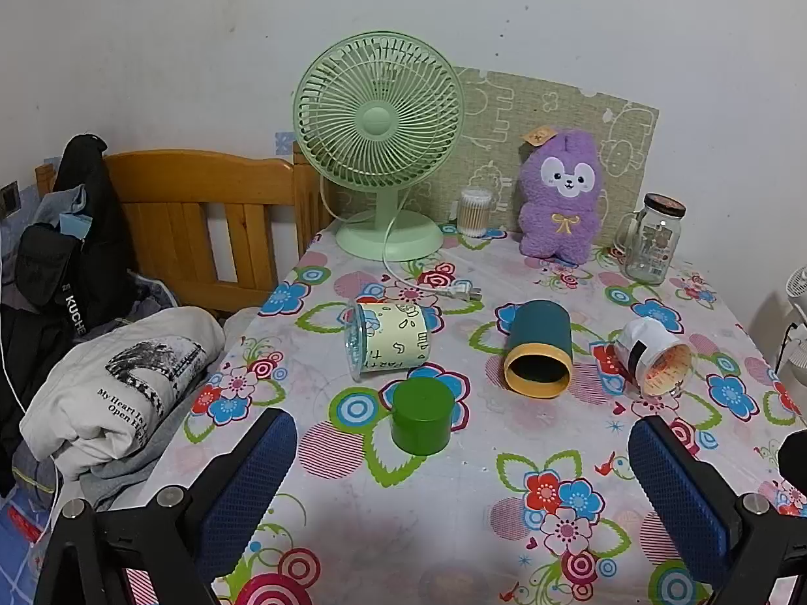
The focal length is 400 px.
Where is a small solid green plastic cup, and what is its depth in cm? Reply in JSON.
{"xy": [421, 405], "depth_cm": 31.0}
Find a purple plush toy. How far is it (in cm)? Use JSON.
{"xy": [559, 178], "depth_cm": 61.4}
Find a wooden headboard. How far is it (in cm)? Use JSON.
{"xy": [164, 190], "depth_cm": 66.7}
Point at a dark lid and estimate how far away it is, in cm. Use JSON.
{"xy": [664, 205], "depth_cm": 56.3}
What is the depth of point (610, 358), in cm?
45.5
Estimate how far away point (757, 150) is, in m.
0.63
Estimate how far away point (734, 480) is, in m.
0.30
